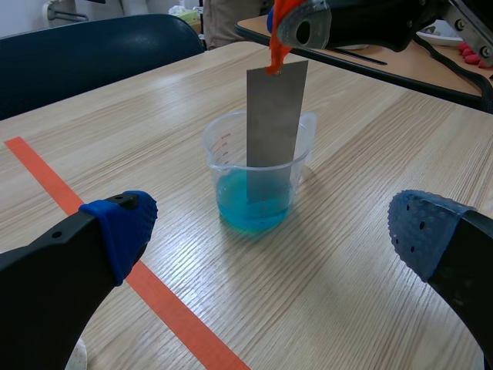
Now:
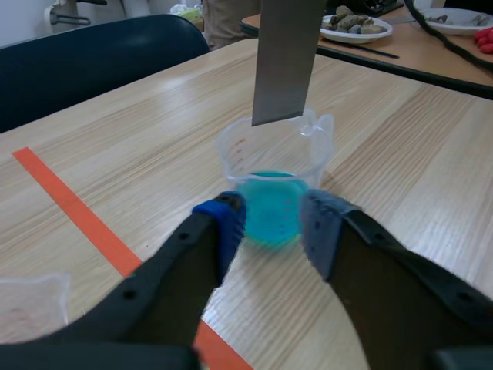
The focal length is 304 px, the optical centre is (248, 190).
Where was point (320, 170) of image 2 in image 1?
[300, 164]
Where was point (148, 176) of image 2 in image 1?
[137, 167]
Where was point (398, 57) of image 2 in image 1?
[386, 64]
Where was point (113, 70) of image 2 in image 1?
[108, 66]
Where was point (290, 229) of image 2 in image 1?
[271, 220]
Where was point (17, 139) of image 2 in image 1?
[10, 128]
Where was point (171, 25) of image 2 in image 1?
[167, 25]
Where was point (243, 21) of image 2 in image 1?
[238, 23]
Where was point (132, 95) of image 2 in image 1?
[126, 91]
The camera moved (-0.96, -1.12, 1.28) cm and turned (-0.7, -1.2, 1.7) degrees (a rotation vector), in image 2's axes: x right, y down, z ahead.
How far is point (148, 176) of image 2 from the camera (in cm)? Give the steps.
Same point in image 1: (137, 167)
Lens distortion: small
Corrected for the turn = (137, 167) rotated by (0.7, 1.2, -1.7) degrees = (143, 167)
Parallax in y = 167 - 176 = -9 px, too small to triangulate
Estimated depth ≈ 35.2 cm
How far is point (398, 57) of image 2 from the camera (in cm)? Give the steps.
Same point in image 1: (386, 64)
Lens distortion: small
Corrected for the turn = (386, 64) rotated by (0.7, 1.2, -1.7) degrees = (391, 54)
Parallax in x = 391 - 398 = -7 px, too small to triangulate
Estimated depth ≈ 59.0 cm
